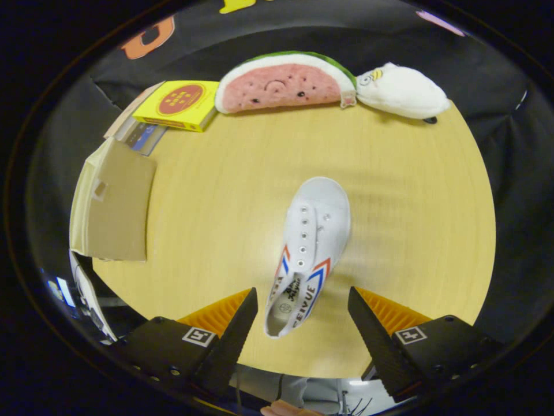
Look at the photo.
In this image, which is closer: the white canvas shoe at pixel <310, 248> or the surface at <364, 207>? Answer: Comparing the white canvas shoe at pixel <310, 248> with the surface at <364, 207>, the nearer to the camera is the white canvas shoe at pixel <310, 248>.
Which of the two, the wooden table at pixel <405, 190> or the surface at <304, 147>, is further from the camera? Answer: Of the two, the wooden table at pixel <405, 190> and the surface at <304, 147>, the farther is the surface at <304, 147>.
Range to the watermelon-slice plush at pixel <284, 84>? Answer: The image puts the watermelon-slice plush at pixel <284, 84> at a depth of 26.0 centimeters.
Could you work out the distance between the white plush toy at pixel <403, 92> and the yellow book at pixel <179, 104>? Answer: In the real scene, the white plush toy at pixel <403, 92> and the yellow book at pixel <179, 104> are separated by 50.1 centimeters, point to point.
